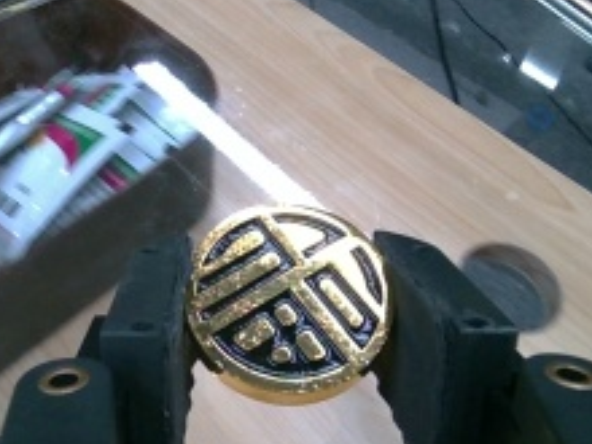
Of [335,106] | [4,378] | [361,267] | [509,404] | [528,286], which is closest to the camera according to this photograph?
[509,404]

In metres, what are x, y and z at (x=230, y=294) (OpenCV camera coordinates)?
(-0.011, 0.012, 0.094)

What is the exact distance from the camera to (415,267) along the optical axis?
0.09m

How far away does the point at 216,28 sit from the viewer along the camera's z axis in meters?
0.38

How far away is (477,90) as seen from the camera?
1.38 metres

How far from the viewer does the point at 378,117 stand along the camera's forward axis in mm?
351

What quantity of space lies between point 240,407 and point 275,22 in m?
0.26

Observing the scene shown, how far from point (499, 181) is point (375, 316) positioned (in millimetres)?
263

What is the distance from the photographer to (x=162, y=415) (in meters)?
0.07

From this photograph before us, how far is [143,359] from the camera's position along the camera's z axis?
0.07 meters

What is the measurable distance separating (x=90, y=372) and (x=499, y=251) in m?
0.27

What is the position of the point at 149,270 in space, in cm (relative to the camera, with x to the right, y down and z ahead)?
(-2.3, 0.8, 8.9)

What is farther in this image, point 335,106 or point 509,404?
point 335,106

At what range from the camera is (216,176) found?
1.015 ft

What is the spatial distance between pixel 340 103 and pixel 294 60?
4.5 cm

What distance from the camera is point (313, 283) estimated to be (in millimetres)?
94

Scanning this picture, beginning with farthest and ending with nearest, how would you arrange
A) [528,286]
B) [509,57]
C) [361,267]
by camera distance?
[509,57]
[528,286]
[361,267]

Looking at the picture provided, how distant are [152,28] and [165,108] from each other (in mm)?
40

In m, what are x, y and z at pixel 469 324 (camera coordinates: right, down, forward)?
(0.022, 0.013, 0.077)

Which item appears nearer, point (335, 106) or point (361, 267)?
point (361, 267)

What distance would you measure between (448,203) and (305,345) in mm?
245

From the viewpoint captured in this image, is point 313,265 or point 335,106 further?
point 335,106

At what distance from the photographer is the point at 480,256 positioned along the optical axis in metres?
0.30
